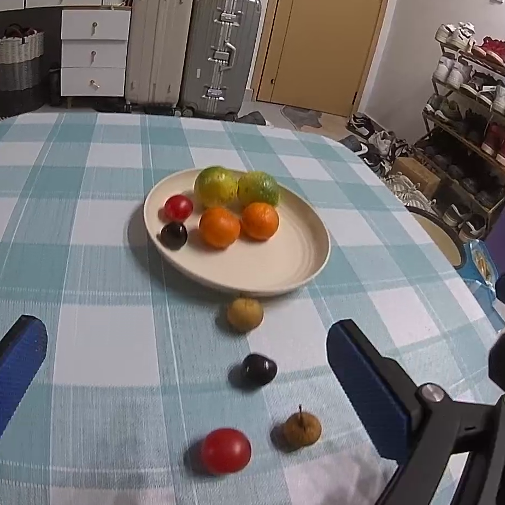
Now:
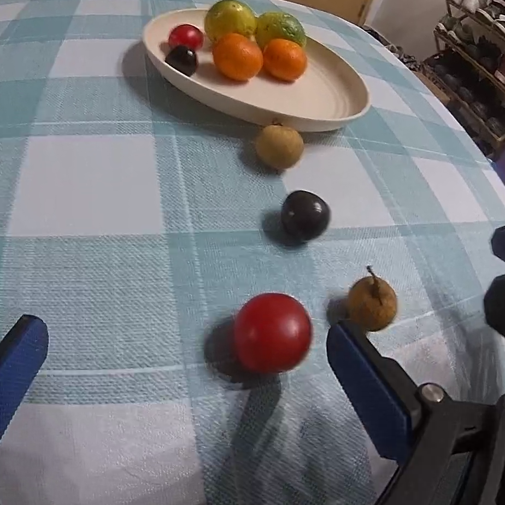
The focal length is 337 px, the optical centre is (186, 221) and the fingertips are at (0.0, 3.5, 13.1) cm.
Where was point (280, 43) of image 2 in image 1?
[256, 208]
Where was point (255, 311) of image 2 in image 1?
[214, 439]
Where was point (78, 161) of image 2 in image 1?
[98, 328]
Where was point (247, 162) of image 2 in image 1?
[221, 325]
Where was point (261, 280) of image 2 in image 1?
[224, 415]
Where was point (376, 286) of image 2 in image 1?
[302, 420]
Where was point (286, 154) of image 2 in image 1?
[249, 322]
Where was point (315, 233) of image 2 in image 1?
[265, 381]
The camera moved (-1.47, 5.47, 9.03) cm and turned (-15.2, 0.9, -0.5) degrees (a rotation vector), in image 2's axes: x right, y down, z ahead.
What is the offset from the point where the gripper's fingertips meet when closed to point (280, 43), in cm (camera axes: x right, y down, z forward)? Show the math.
In image 1: (256, 208)
Lens distortion: too large to triangulate
Depth by eye ≈ 28.0 cm
Right of the camera ≈ 9.0 cm
Down from the camera ≈ -17.0 cm
Offset = (right, down, depth) - fingertips = (9.0, -17.0, 28.0) - (0.0, 3.5, 13.1) = (9.0, -20.5, 14.9) cm
Is that point where the fingertips would close? no
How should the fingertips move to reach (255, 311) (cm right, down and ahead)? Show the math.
In image 1: (214, 439)
Lens distortion: noticeable, but triangulation still works here
Without the rotation = (214, 439) rotated by (15.2, -0.9, 0.5) degrees = (204, 329)
Parallax in x = 204 - 255 = -51 px
Pixels from centre = 204 - 186 = 18 px
Depth = (focal length · move right - pixels from centre · move ahead) / parallax = (337 · (-1.47) - 18 · 9.03) / (-51) = (-495.39 - 162.54) / (-51) = -657.93 / (-51) = 12.9 cm
Right of the camera ≈ 2.7 cm
Down from the camera ≈ 3.6 cm
Offset = (right, down, depth) - fingertips = (2.7, 3.6, 12.9) - (0.0, 3.5, 13.1) = (2.7, 0.1, -0.2) cm
Is that point where the fingertips would close? maybe
